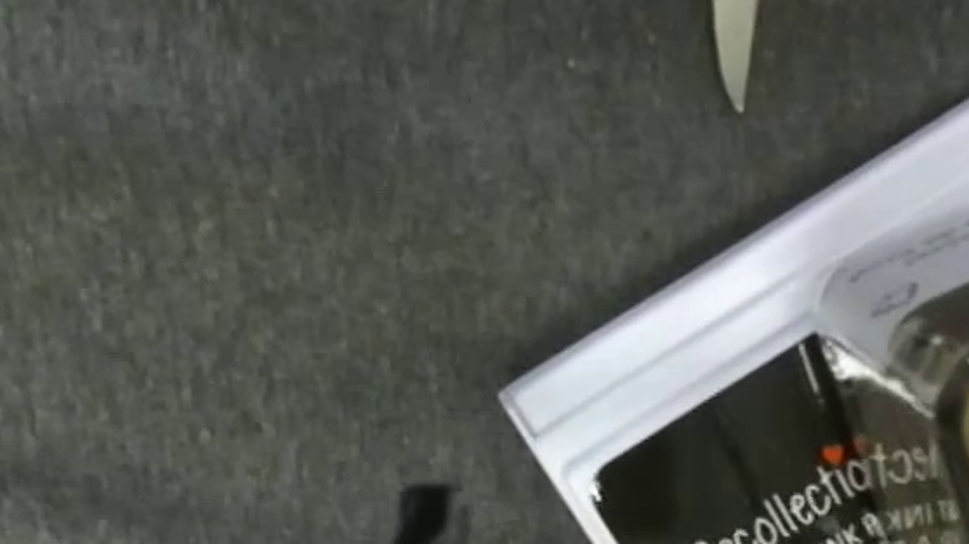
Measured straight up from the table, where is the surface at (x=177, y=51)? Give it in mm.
0

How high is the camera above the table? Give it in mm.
233

